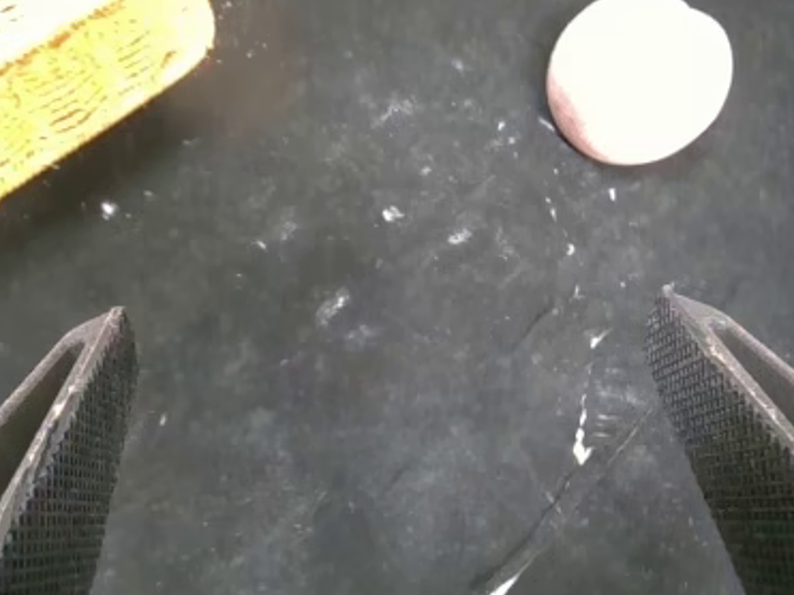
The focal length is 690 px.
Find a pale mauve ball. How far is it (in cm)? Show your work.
Location: (640, 63)
Opposite edges: (561, 34), (710, 122)
Size in pixels = sqrt((710 - 561)^2 + (122 - 34)^2) = 173 px
Physical size: about 6.9 cm
Distance = focal length * physical size / size in pixels = 690 * 6.9 / 173 = 27.5 cm
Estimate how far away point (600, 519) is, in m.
0.261
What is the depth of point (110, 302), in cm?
24.5
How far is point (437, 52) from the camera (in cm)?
29.6
